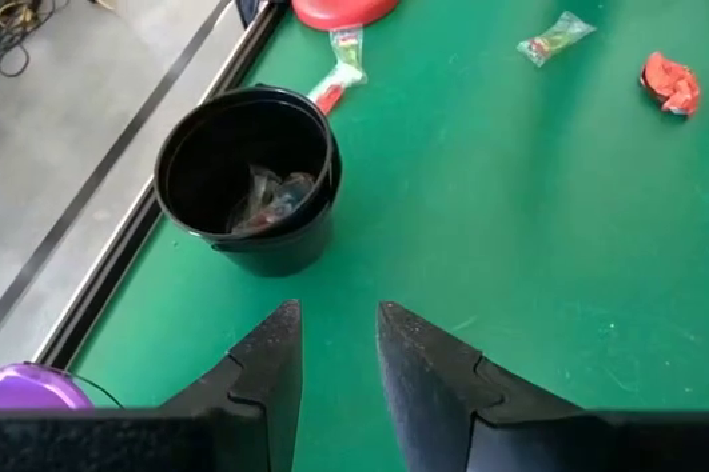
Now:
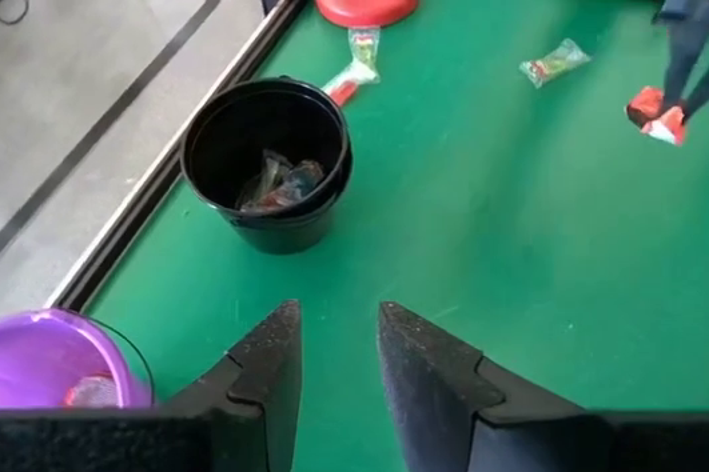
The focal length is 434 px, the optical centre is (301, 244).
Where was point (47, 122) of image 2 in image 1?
[53, 166]
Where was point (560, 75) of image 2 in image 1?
[562, 50]
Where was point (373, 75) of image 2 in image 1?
[359, 75]
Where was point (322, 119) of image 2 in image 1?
[305, 125]
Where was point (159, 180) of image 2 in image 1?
[145, 210]
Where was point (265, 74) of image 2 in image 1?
[244, 86]
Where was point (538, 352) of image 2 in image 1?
[578, 361]
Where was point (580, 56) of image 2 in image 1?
[582, 28]
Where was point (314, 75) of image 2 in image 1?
[298, 83]
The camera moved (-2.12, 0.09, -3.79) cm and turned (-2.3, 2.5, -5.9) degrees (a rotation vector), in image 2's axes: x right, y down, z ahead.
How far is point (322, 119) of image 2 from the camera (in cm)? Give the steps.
In image 1: (305, 125)
Lens distortion: small
Corrected for the turn = (305, 125) rotated by (2.3, -2.5, 5.9) degrees = (299, 106)
Parallax in x = 299 - 322 = -23 px
Pixels from centre = 299 - 301 = -2 px
Depth = (focal length * move right - pixels from centre * move ahead) / parallax = (434 * (-2.12) - (-2) * (-3.79)) / (-23) = (-920.08 - 7.58) / (-23) = -927.66 / (-23) = 40.3 cm
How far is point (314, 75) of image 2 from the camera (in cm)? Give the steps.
In image 1: (298, 83)
Lens distortion: small
Corrected for the turn = (298, 83) rotated by (2.3, -2.5, 5.9) degrees = (297, 62)
Parallax in x = 297 - 314 = -17 px
Pixels from centre = 297 - 301 = -4 px
Depth = (focal length * move right - pixels from centre * move ahead) / parallax = (434 * (-2.12) - (-4) * (-3.79)) / (-17) = (-920.08 - 15.16) / (-17) = -935.24 / (-17) = 55.0 cm
